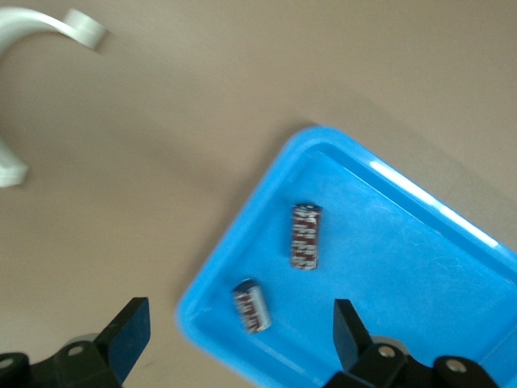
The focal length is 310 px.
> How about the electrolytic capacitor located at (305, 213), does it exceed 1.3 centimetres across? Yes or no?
Yes
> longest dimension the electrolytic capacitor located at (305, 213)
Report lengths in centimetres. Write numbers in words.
Six centimetres
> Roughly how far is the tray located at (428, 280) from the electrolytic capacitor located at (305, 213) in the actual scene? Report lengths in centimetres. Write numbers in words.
Fifteen centimetres
